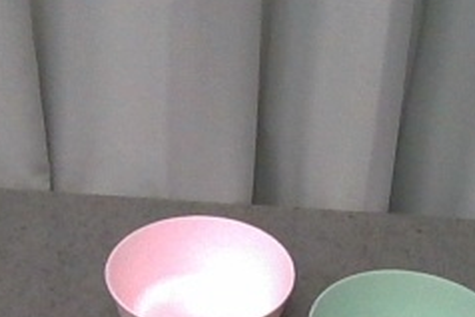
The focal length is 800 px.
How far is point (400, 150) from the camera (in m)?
0.652
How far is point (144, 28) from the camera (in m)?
0.586
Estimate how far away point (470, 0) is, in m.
0.586
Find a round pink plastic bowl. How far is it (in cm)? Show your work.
Pixel: (202, 284)
Edges: (110, 293), (290, 293)
Size in pixels = 290 − 110 = 180 px
Actual size ≈ 11.4 cm
Depth = focal length × actual size ÷ size in pixels = 800 × 11.4 ÷ 180 = 50.7 cm
